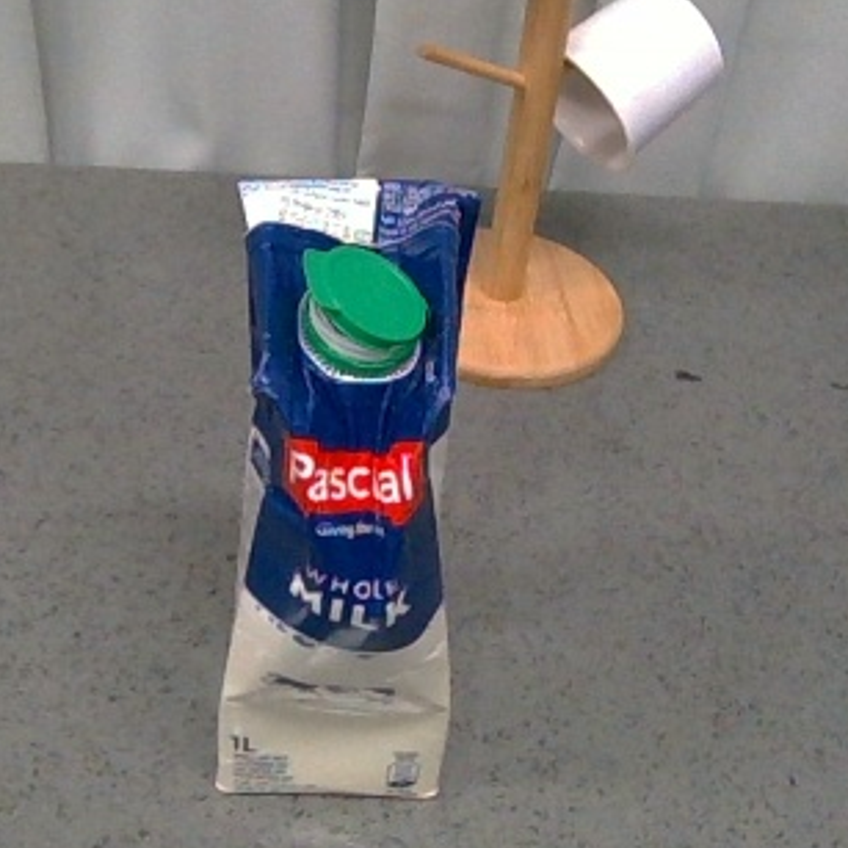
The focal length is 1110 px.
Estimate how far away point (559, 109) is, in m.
0.559
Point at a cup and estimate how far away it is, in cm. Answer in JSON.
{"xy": [642, 59], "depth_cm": 51.2}
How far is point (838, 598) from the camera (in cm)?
44.8
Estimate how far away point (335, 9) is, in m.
0.653
